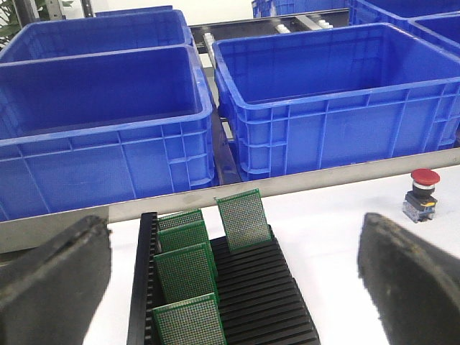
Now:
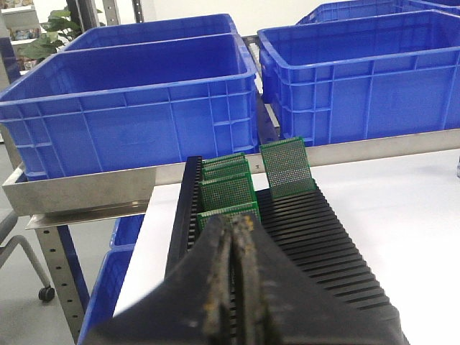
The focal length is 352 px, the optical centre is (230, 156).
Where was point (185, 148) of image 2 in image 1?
[138, 184]
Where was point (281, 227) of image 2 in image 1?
[238, 292]
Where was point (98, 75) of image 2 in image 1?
[39, 89]
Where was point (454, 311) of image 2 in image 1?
out of view
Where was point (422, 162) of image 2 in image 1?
[372, 193]
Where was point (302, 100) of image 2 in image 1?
[259, 135]
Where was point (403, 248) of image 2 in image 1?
[353, 306]
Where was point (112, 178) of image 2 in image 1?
[61, 218]
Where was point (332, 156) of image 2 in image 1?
[288, 185]
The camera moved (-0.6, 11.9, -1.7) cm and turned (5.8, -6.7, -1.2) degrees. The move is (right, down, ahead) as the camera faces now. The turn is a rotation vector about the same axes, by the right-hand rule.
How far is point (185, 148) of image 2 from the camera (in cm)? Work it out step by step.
Match in image 1: (138, 184)
Lens distortion: small
With the camera's turn undone = (138, 184) rotated by (-5.8, 6.7, 1.2) degrees = (179, 218)
Parallax in y = 218 − 148 = 70 px
Pixels from centre = 218 − 156 = 62 px
Depth = (focal length × move down − pixels from centre × move ahead) ÷ parallax = (352 × 11.9 − 62 × (-1.7)) ÷ 70 = (4188.8 − (-105.4)) ÷ 70 = 4294.2 ÷ 70 = 61.3 cm
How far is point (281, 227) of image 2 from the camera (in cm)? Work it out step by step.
Match in image 1: (238, 292)
Lens distortion: small
With the camera's turn undone = (238, 292) rotated by (-5.8, 6.7, 1.2) degrees = (277, 337)
Parallax in y = 337 − 227 = 110 px
Pixels from centre = 337 − 156 = 181 px
Depth = (focal length × move down − pixels from centre × move ahead) ÷ parallax = (352 × 11.9 − 181 × (-1.7)) ÷ 110 = (4188.8 − (-307.7)) ÷ 110 = 4496.5 ÷ 110 = 40.9 cm
